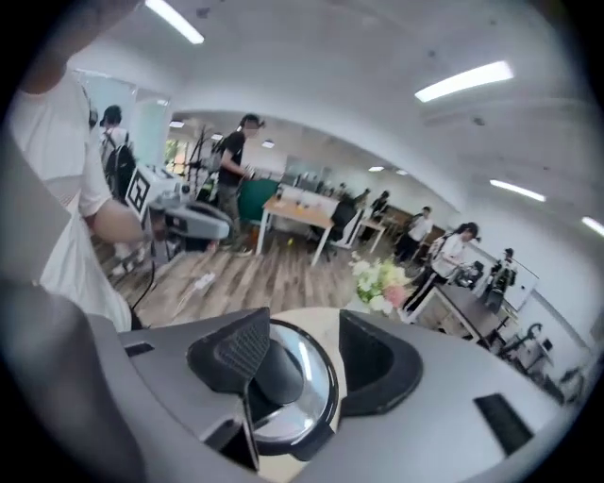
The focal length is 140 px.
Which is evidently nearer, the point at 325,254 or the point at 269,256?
the point at 269,256

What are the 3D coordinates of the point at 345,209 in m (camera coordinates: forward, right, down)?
(2.641, 0.795, -0.591)

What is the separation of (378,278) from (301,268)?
1.876 metres

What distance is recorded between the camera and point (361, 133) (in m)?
2.298

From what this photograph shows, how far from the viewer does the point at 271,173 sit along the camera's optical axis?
11.915ft

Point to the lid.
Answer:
[308, 382]

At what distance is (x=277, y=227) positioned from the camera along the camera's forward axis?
121.99 inches

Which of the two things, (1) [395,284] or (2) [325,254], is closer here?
(1) [395,284]

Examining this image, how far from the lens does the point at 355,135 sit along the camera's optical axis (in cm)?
231.4

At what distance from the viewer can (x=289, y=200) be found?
2.632 metres

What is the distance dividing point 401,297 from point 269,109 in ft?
10.801

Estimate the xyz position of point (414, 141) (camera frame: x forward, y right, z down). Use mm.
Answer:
(2341, 2490, -2232)

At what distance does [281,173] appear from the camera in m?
3.639

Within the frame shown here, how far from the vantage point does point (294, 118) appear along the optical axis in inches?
85.11

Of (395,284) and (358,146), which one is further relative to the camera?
(358,146)

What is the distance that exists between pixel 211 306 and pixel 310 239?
2.406 meters

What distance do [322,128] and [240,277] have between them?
9.382 feet

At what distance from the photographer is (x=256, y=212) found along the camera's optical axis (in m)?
2.857
